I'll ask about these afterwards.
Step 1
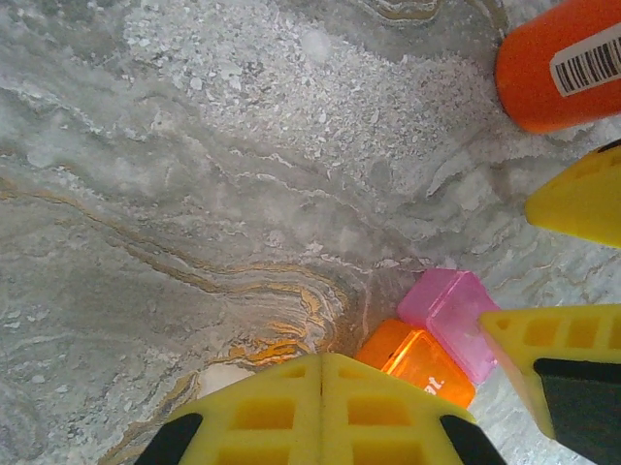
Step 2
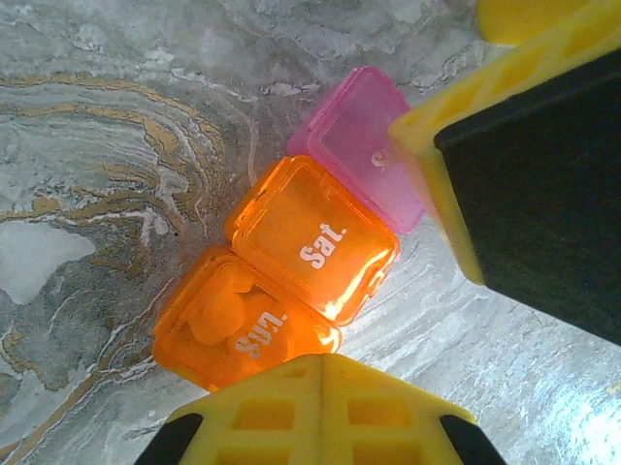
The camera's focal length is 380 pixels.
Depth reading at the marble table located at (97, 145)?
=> Its depth is about 9.3 centimeters.
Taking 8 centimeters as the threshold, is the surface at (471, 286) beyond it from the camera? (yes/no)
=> yes
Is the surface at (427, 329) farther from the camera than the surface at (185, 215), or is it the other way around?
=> I think the surface at (427, 329).
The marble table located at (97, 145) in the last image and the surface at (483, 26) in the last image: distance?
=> Close to 12.8 centimeters.
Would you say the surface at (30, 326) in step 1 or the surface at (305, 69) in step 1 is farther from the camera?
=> I think the surface at (305, 69) in step 1.
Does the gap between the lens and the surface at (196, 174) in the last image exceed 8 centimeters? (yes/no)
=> yes
